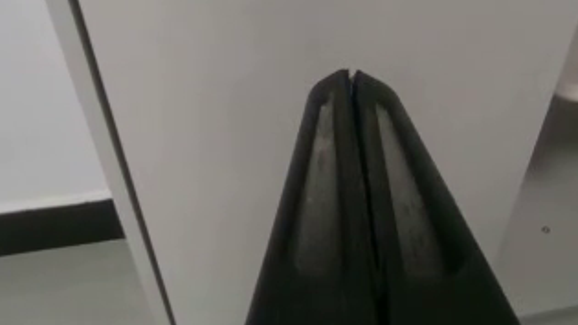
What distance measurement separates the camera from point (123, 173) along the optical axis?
0.977 ft

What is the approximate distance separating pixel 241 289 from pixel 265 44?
7.54 inches

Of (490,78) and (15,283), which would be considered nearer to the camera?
(490,78)

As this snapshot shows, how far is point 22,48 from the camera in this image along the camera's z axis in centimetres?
56.8

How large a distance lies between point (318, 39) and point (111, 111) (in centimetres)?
9.8

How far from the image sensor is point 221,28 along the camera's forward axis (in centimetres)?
25.3

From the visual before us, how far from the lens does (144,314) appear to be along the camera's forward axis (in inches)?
27.56

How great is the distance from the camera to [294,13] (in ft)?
0.84

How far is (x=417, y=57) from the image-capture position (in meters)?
0.29

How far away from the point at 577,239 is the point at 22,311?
606 mm

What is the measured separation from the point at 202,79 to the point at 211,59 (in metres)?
0.01

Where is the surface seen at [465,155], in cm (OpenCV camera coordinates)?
(10.4, -0.5, 35.2)

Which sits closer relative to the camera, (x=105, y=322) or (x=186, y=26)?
(x=186, y=26)

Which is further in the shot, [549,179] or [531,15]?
[549,179]

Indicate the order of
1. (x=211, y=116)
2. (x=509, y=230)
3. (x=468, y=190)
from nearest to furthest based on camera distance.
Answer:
1. (x=211, y=116)
2. (x=468, y=190)
3. (x=509, y=230)

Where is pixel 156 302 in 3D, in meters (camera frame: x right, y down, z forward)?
(-0.083, 0.087, 0.387)

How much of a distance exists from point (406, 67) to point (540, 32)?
7.2 centimetres

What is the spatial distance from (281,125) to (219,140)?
0.03 meters

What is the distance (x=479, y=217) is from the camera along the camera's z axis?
0.40 metres

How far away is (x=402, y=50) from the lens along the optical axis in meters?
0.28

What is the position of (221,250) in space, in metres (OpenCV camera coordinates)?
(-0.040, 0.052, 0.364)

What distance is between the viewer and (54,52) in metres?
0.57

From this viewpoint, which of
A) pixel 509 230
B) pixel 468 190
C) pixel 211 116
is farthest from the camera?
pixel 509 230
